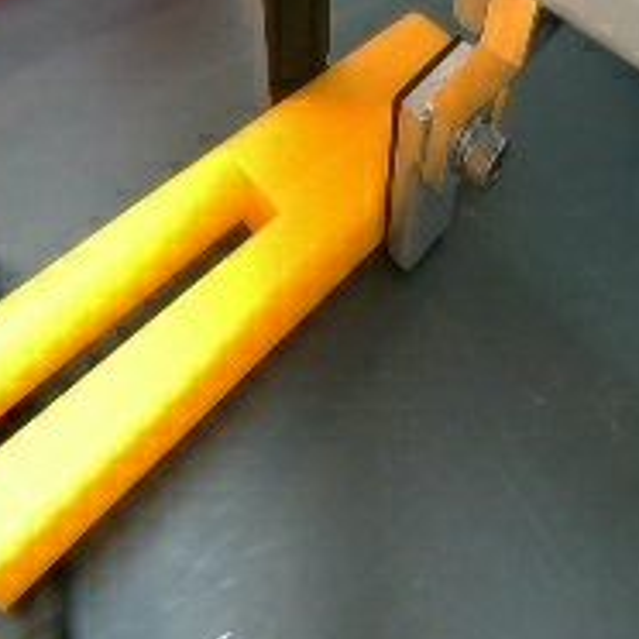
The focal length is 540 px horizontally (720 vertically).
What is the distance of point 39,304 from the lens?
116mm

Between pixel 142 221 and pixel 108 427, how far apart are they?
39mm

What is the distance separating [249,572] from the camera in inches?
4.33

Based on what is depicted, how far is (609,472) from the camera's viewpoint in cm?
12.0

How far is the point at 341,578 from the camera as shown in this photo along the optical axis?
4.33 inches

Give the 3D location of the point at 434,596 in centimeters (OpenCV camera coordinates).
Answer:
(2.3, 4.1, 10.9)

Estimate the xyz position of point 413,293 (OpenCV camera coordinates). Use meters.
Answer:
(0.024, -0.005, 0.138)

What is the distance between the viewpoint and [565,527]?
0.377 ft

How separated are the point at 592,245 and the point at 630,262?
1.0cm

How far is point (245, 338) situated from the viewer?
11.9cm

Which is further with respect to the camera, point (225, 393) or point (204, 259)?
point (204, 259)

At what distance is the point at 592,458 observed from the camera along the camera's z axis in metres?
0.121

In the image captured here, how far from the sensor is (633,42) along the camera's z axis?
0.063 m

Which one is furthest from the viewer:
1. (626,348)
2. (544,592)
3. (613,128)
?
(613,128)

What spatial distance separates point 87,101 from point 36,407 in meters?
0.078

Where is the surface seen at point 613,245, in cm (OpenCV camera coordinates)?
(8.1, -1.5, 14.6)

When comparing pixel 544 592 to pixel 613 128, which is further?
pixel 613 128

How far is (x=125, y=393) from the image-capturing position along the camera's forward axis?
10.9 centimetres

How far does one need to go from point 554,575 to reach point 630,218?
0.083 m

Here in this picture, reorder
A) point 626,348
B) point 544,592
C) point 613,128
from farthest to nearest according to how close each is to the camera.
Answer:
point 613,128 > point 626,348 > point 544,592

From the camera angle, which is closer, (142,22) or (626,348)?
(626,348)

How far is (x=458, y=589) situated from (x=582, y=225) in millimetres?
85

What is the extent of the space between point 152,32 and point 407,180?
0.348 ft
